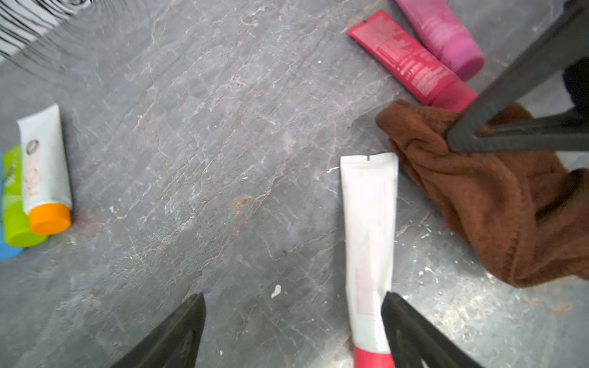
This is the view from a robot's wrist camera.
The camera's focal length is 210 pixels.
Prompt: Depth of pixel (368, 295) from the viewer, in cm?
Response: 14.9 cm

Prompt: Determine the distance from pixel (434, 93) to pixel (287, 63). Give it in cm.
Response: 15.7 cm

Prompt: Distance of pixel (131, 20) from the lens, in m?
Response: 0.318 m

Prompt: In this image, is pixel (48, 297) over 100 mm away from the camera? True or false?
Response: true

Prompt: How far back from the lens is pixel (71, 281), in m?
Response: 0.214 m

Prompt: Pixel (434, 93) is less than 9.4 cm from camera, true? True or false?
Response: false

